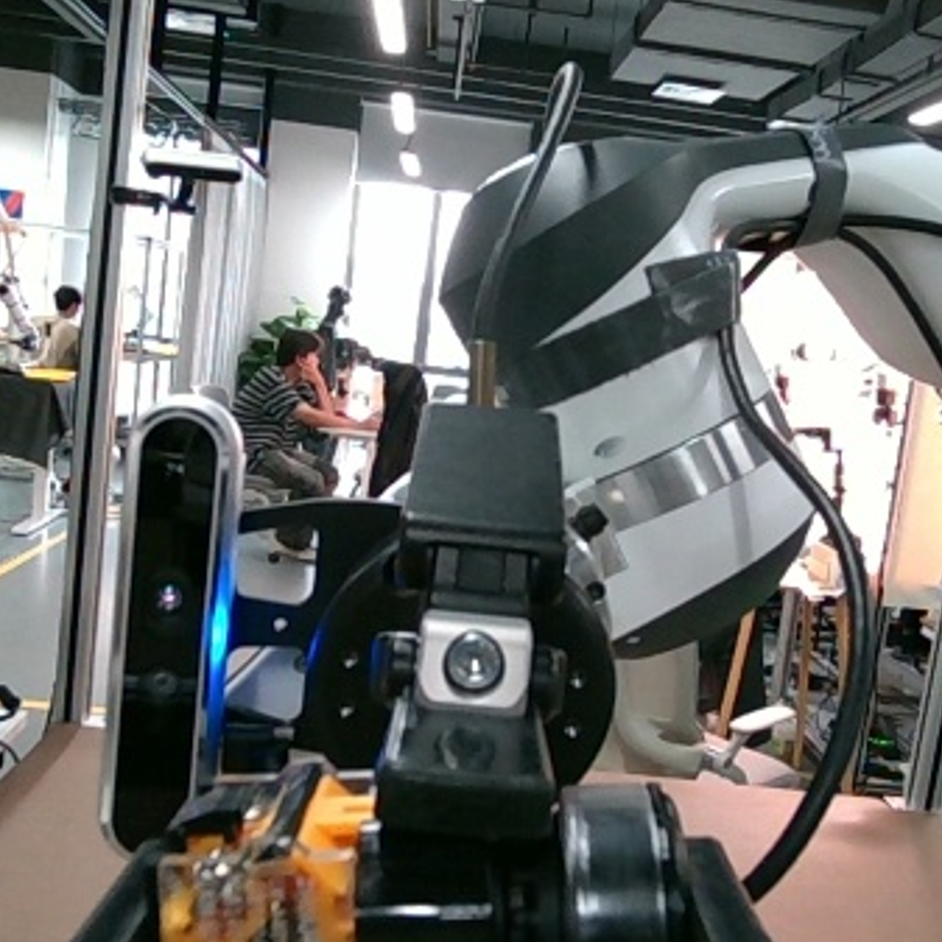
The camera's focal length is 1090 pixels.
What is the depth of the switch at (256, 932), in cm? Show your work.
Actual size ≈ 2.4 cm
Edges: (160, 927), (352, 938)
Size in the image = √((352 − 160)² + (938 − 927)²) = 192 px
Depth = focal length × actual size ÷ size in the image = 1090 × 2.4 ÷ 192 = 13.6 cm
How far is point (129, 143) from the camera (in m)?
1.316
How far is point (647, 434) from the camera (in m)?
0.419
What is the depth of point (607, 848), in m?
0.140
